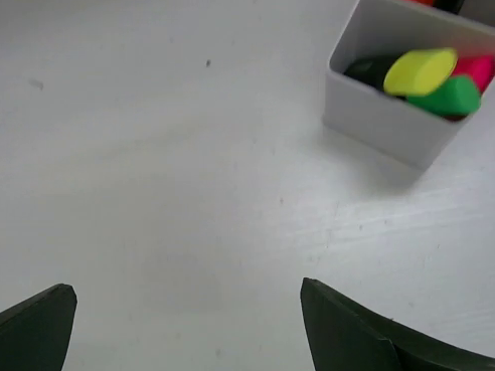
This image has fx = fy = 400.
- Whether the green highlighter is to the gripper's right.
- yes
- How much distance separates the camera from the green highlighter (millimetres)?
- approx. 225mm
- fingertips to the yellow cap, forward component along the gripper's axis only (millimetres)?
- approx. 126mm
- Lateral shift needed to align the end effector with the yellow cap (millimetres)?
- 125mm to the right
